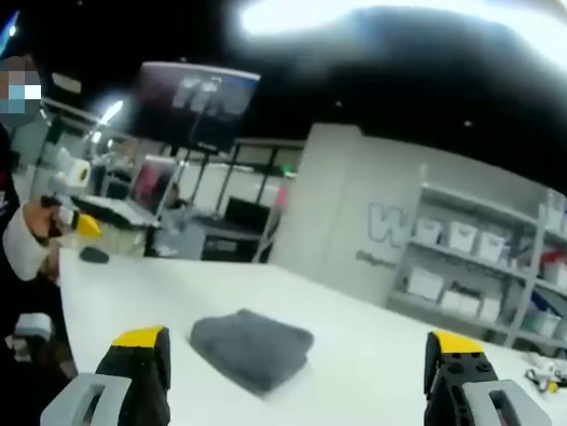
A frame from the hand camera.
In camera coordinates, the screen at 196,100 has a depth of 0.76 m.
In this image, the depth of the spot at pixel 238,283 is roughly 0.84 m.
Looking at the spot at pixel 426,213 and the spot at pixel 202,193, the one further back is the spot at pixel 202,193.
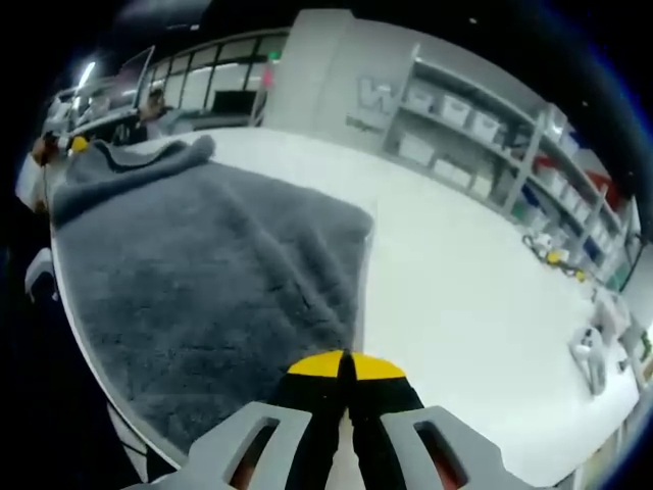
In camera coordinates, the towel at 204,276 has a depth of 0.13 m.
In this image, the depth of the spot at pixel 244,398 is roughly 0.08 m.
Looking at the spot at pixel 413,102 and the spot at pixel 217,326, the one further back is the spot at pixel 413,102.
